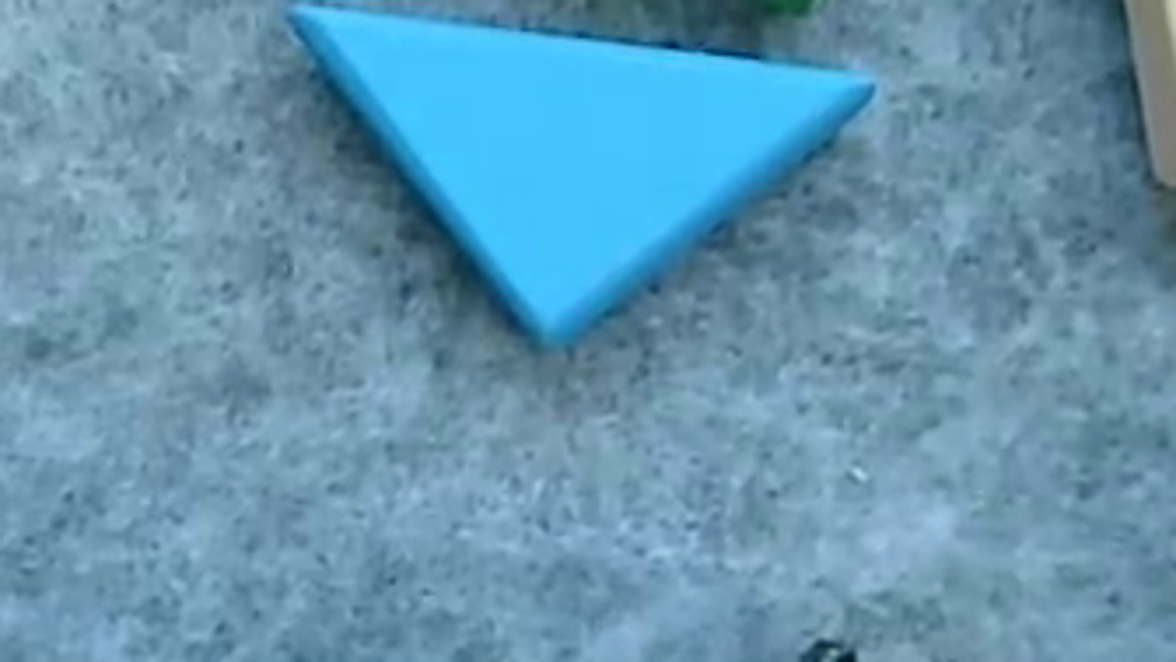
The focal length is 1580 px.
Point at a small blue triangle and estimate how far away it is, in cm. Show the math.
Location: (572, 159)
Opposite edges: (546, 341), (582, 39)
Apparent span = √((582 − 546)² + (341 − 39)²) = 304 px
Actual span ≈ 2.4 cm
Distance = focal length × actual span ÷ apparent span = 1580 × 2.4 ÷ 304 = 12.5 cm
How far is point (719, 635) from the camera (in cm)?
12.7
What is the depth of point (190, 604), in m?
0.127
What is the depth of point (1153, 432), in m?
0.128
